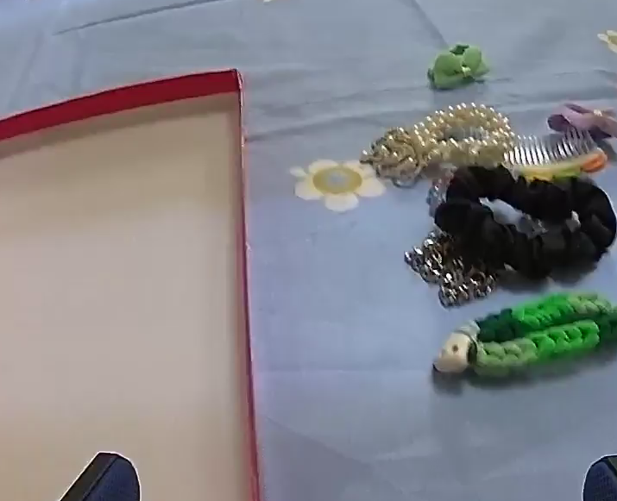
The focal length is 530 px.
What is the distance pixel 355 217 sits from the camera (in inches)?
10.41

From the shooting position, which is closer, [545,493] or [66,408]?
[545,493]

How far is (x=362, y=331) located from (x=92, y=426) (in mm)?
118

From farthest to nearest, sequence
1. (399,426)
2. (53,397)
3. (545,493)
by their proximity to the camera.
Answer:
(53,397) > (399,426) > (545,493)

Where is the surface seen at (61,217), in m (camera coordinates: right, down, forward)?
(-0.143, -0.022, 0.285)

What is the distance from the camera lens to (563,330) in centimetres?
18.9

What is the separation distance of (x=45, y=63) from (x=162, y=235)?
0.292 meters

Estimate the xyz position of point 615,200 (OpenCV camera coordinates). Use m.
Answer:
(0.171, -0.032, 0.264)

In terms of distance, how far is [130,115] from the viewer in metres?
0.342

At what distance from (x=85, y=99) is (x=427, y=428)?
0.300m

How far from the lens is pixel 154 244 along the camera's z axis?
26.2 centimetres

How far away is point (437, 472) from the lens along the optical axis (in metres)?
0.169

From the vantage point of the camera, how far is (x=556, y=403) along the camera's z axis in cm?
18.2

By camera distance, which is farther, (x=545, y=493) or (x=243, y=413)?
(x=243, y=413)

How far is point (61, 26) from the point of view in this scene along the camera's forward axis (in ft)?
1.602

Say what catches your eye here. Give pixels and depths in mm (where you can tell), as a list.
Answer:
- black scrunchie (525,224)
- red box (241,224): 264 mm
- pearl necklace (448,138)

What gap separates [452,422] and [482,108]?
199 mm

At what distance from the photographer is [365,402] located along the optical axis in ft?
0.632
